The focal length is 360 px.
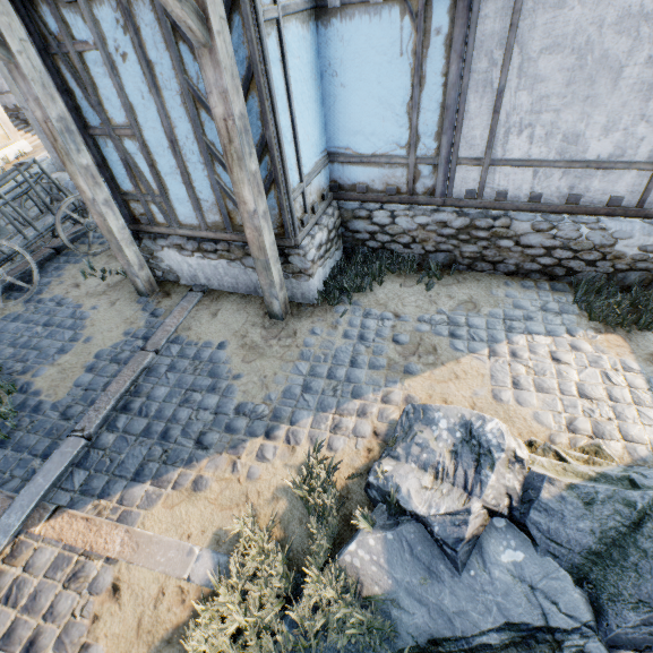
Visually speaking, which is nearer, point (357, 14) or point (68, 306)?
point (357, 14)

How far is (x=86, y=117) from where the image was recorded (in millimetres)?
4995

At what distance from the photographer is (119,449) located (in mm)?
4197

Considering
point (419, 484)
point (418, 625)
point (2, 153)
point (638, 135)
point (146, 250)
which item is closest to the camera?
point (418, 625)

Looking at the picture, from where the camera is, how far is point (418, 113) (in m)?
5.00

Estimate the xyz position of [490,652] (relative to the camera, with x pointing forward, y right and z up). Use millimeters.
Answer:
(2450, 1155, -2298)

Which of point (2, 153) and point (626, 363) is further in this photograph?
point (2, 153)

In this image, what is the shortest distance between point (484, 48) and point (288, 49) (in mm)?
2284

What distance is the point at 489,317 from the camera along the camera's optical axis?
5.21 metres

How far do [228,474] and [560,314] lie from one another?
4882 millimetres

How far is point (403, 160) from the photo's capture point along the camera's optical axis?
5.43 meters

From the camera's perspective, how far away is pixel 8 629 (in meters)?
3.00

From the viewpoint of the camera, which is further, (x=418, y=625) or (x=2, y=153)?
(x=2, y=153)

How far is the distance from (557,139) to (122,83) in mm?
5401

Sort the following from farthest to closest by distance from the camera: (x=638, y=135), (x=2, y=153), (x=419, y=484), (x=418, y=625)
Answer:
(x=2, y=153) → (x=638, y=135) → (x=419, y=484) → (x=418, y=625)

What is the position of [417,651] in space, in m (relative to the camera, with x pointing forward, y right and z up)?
(2.49, 0.65, -2.33)

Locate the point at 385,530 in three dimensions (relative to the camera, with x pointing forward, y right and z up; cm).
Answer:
(295, 49, -171)

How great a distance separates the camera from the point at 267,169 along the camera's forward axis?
458 centimetres

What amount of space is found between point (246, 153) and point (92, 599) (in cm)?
453

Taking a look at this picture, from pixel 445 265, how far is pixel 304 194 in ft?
8.62

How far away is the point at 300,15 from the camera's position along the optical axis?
4.37 meters

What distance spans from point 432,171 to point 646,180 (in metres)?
2.63

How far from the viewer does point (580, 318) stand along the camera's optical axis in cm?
501
